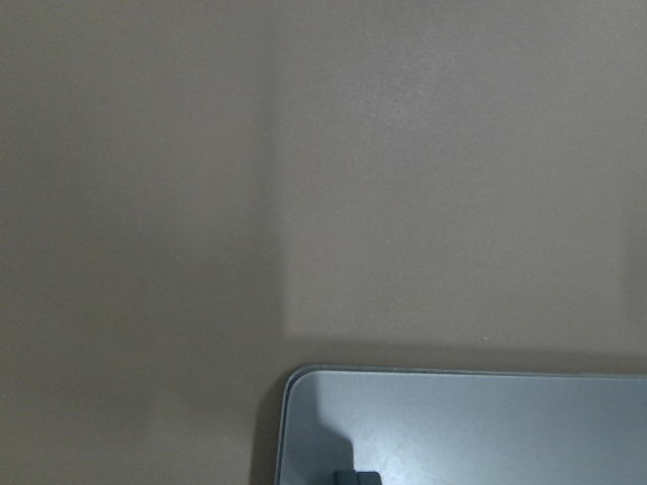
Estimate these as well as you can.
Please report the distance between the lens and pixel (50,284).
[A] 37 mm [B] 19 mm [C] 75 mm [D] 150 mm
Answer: D
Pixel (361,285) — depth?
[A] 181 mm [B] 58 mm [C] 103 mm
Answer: A
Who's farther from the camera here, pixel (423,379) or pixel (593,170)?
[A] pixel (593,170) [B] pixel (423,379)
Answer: A
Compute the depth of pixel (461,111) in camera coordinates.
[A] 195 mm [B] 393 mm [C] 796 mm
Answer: A
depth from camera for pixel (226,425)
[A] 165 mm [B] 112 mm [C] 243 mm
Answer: A
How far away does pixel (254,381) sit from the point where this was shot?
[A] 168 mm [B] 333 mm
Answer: A
